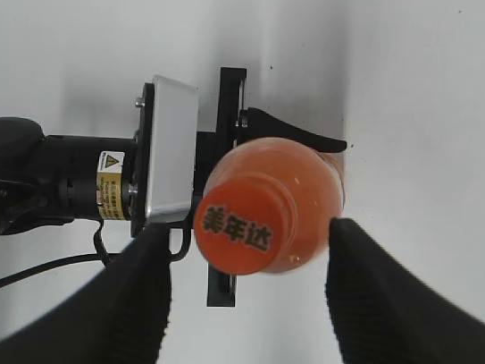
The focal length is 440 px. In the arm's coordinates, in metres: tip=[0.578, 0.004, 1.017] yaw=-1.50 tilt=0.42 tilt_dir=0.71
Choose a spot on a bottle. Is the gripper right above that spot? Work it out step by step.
Bottle: pixel (274, 193)
Spot straight below the gripper: (256, 249)
Gap right in the image ≈ 0.004 m
Gap up in the image ≈ 0.016 m
Image right, in the arm's axes = (cos(yaw), sin(yaw)) = (cos(-1.50), sin(-1.50)) = (0.071, -0.997)
Image up, in the arm's axes = (-sin(yaw), cos(yaw)) = (0.997, 0.071)
Move = gap right × image right + gap up × image up = 0.004 × (0.071, -0.997) + 0.016 × (0.997, 0.071) = (0.016, -0.003) m
New position = tip + move = (0.578, 0.004) + (0.016, -0.003) = (0.594, 0.001) m
Length of the move = √(0.016² + (-0.003)²) = 0.016 m
Lined up (within 0.02 m)? 0.016 < 0.02, so yes
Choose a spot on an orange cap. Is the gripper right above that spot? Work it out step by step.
Orange cap: pixel (240, 218)
Spot straight below the gripper: (256, 249)
Gap right in the image ≈ -0.004 m
Gap up in the image ≈ 0.008 m
Image right, in the arm's axes = (cos(yaw), sin(yaw)) = (cos(-1.50), sin(-1.50)) = (0.071, -0.997)
Image up, in the arm's axes = (-sin(yaw), cos(yaw)) = (0.997, 0.071)
Move = gap right × image right + gap up × image up = -0.004 × (0.071, -0.997) + 0.008 × (0.997, 0.071) = (0.008, 0.005) m
New position = tip + move = (0.578, 0.004) + (0.008, 0.005) = (0.586, 0.009) m
Length of the move = √(0.008² + 0.005²) = 0.009 m
Lined up (within 0.02 m)? 0.009 < 0.02, so yes
